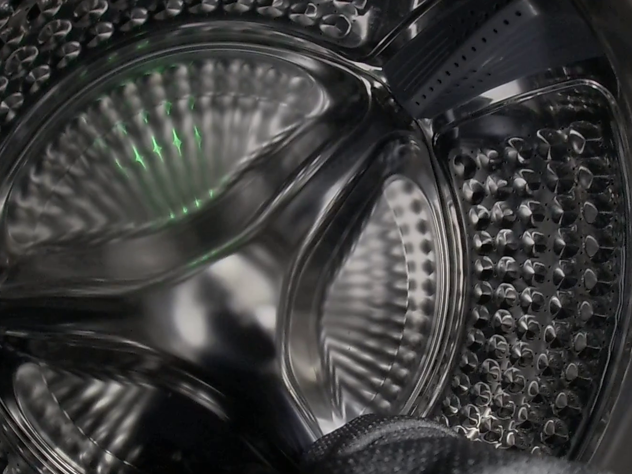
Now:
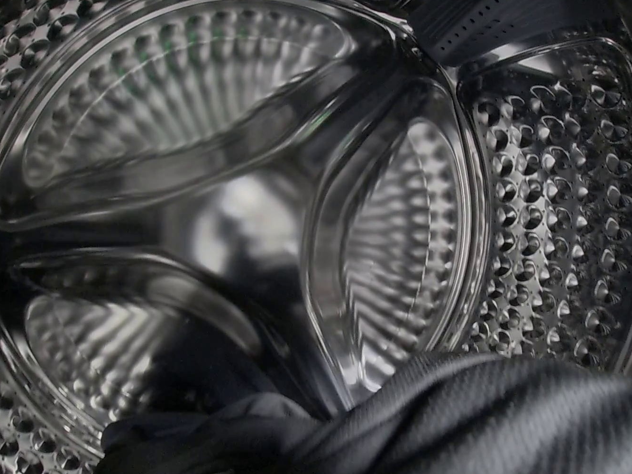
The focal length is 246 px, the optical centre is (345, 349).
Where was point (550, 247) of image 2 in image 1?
[528, 300]
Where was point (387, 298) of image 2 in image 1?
[370, 350]
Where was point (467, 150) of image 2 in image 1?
[444, 202]
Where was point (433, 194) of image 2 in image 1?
[410, 246]
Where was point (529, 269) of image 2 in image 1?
[507, 323]
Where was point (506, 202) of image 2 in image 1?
[483, 255]
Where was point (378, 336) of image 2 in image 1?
[362, 386]
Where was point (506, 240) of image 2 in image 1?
[484, 292]
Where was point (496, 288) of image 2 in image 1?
[476, 340]
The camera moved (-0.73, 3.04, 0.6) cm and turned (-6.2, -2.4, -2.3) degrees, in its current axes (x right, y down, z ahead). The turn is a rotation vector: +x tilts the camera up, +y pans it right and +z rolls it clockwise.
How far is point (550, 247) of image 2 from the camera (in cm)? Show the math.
Match in image 1: (528, 300)
Lens distortion: too large to triangulate
Estimated depth ≈ 18.3 cm
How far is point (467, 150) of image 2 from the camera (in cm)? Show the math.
Match in image 1: (444, 202)
Lens distortion: too large to triangulate
Estimated depth ≈ 19.7 cm
